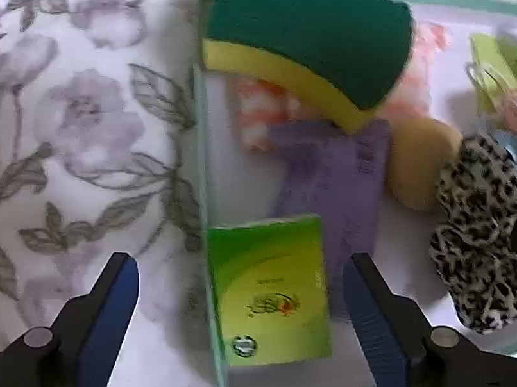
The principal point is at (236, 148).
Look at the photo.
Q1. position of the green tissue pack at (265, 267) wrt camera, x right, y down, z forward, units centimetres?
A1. (1.1, 4.3, 15.4)

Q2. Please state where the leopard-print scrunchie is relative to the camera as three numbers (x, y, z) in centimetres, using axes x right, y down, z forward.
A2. (11.0, 1.5, 15.1)

